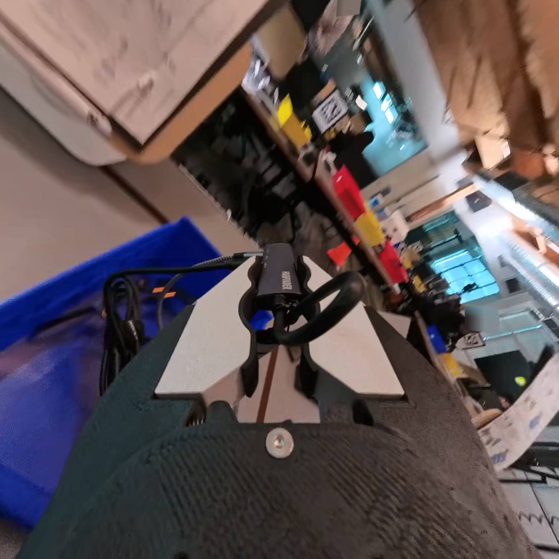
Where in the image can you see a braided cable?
(196, 267)

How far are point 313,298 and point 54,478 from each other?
0.997ft

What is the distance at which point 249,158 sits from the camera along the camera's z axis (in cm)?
263.6

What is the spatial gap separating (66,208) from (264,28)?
146.0 centimetres

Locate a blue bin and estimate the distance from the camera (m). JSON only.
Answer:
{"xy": [75, 272], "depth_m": 0.208}

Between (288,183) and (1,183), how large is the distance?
2894 millimetres

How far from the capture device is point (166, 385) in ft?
0.211

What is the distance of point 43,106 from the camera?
0.350 metres

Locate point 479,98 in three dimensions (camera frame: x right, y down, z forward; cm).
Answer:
(401.6, -363.5, 471.9)

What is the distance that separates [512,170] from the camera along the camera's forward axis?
4645mm

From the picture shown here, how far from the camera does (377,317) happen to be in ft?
0.287

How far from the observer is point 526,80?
12.114ft

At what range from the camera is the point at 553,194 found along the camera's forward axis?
151.37 inches

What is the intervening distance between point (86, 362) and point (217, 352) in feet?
0.930

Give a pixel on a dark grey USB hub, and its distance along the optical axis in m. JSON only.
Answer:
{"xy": [278, 277], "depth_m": 0.121}

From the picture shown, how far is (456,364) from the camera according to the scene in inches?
111.51

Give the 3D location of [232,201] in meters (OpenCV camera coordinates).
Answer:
(-0.405, -0.666, 2.006)

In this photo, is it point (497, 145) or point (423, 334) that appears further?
point (497, 145)

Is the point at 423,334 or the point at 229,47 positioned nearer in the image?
the point at 229,47

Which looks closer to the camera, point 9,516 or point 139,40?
point 9,516
